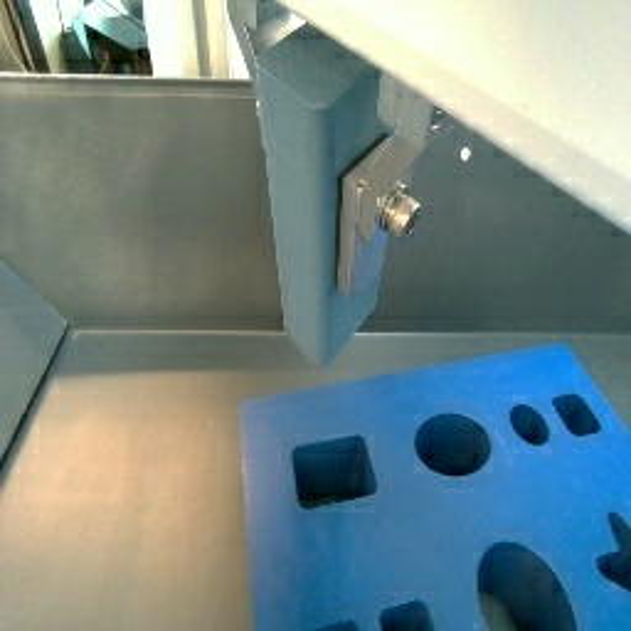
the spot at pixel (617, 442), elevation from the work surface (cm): 5.0
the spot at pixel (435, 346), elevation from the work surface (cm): 0.0
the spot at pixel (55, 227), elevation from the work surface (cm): 6.6
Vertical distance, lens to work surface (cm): 23.8
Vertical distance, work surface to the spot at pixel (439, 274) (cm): 4.0
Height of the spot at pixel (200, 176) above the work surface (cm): 9.5
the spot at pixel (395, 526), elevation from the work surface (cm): 5.0
